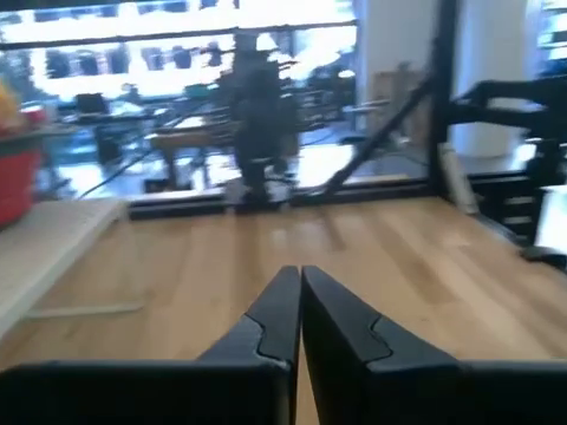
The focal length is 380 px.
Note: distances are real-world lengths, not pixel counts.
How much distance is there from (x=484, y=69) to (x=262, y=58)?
373.0cm

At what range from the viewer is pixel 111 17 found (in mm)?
3340

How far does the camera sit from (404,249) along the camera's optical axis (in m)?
0.558

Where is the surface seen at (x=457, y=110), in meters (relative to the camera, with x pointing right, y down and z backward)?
(0.327, -0.192, -0.730)

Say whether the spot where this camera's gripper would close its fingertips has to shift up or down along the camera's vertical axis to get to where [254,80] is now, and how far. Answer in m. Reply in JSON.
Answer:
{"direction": "up", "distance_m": 0.214}

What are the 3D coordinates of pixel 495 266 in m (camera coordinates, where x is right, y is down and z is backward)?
(0.273, 0.069, -0.500)

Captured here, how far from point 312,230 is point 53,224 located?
40.2cm

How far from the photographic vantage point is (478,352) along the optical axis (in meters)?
0.352

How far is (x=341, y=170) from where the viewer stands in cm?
76.4

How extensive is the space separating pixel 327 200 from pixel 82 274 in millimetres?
459

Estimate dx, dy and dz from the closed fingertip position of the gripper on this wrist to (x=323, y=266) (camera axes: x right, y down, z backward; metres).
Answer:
(0.047, 0.053, -0.413)

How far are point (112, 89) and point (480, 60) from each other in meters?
3.404

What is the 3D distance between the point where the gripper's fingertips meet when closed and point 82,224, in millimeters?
285

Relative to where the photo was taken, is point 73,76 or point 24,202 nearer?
point 24,202

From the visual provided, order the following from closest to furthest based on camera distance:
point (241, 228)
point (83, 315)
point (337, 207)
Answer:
1. point (83, 315)
2. point (241, 228)
3. point (337, 207)

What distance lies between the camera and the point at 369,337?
0.065 m

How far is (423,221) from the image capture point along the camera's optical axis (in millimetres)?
659

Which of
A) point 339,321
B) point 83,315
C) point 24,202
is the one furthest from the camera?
point 83,315

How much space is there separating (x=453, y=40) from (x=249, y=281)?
0.558 metres

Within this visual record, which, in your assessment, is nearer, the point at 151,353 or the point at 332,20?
the point at 151,353

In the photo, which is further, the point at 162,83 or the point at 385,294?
the point at 162,83

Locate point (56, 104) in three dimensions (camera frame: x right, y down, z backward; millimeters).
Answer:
(-2136, -1015, -3506)

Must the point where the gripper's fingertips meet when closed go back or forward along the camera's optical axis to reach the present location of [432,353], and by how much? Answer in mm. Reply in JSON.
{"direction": "back", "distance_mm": 50}

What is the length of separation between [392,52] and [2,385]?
13.377 ft

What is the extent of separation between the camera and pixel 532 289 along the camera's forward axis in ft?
1.449

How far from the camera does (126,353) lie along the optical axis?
0.370m

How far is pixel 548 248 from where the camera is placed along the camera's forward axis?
523mm
